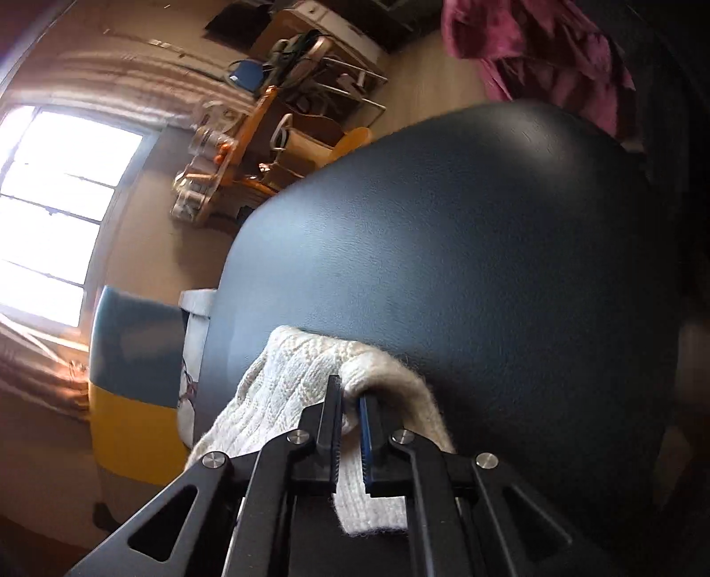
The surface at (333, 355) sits 143 millimetres from the camera.
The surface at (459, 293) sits 124 millimetres from the camera.
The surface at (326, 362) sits 145 millimetres from the camera.
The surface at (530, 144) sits 103 millimetres from the camera.
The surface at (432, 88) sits 934 millimetres from the camera.
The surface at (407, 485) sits 65 millimetres from the camera.
